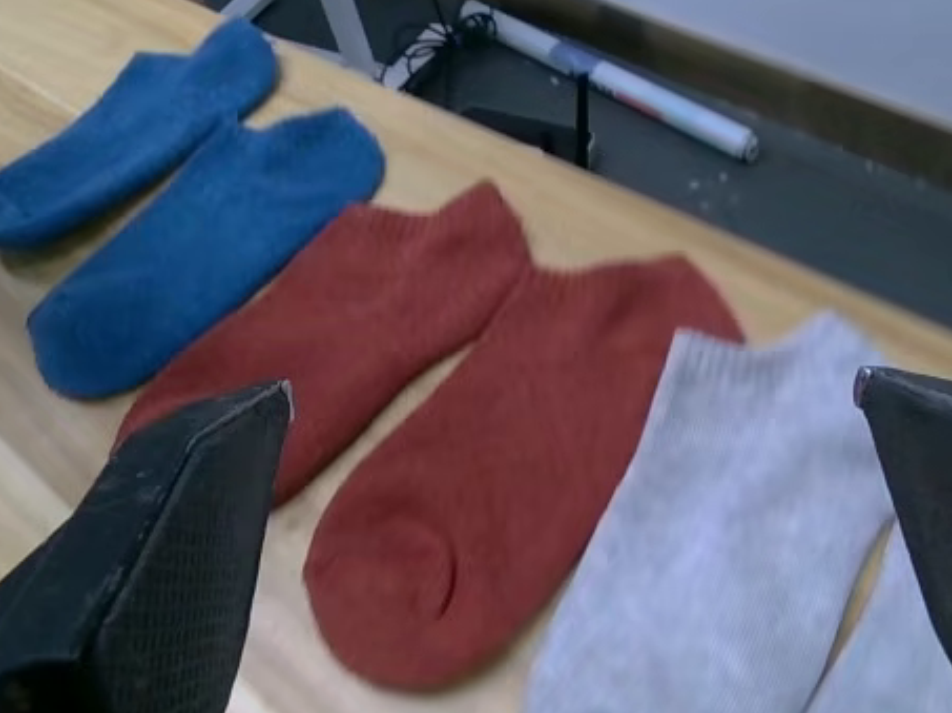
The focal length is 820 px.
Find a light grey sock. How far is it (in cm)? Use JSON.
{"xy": [677, 669], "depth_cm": 23.0}
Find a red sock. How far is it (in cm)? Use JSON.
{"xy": [461, 522], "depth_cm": 26.4}
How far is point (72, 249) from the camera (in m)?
0.39
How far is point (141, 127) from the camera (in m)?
0.42
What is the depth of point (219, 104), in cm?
41.7
